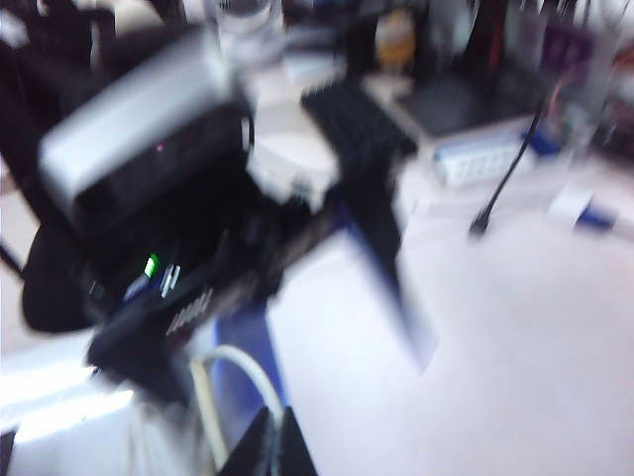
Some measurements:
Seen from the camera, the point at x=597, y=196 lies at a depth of 63.9 cm.
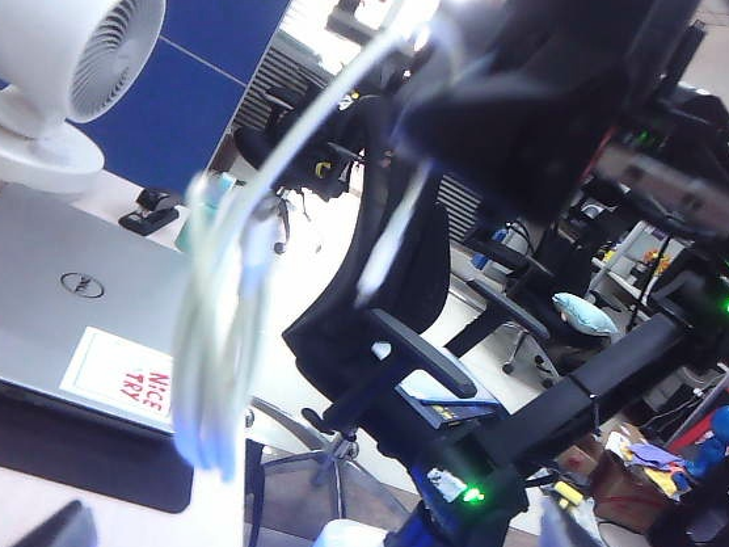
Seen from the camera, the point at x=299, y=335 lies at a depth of 137.8 cm.
